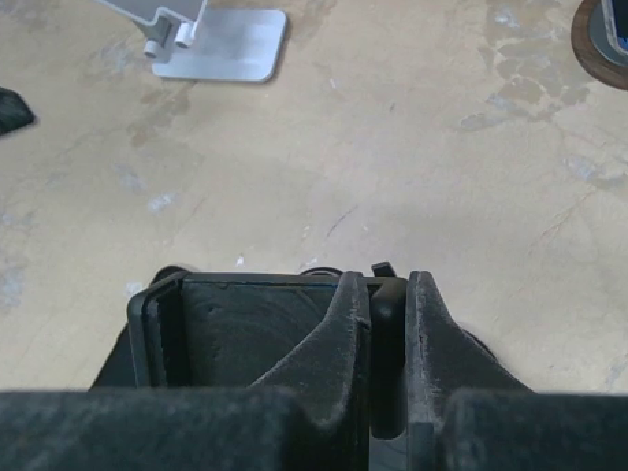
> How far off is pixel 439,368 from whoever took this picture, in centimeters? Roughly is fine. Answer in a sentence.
Relative to the camera, pixel 439,368 sits at a depth of 8 cm.
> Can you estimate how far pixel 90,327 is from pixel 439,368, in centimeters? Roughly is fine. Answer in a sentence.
In the real scene, pixel 439,368 and pixel 90,327 are separated by 42 cm, point to point.
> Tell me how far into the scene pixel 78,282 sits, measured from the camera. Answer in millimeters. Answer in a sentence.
Pixel 78,282 sits 475 mm from the camera.
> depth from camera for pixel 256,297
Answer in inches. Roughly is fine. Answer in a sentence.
From the viewpoint of this photo, pixel 256,297 is 6 in away.
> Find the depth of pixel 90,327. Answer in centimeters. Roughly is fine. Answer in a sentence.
Measured from the camera, pixel 90,327 is 46 cm away.
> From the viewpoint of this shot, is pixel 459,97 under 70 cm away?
Yes.
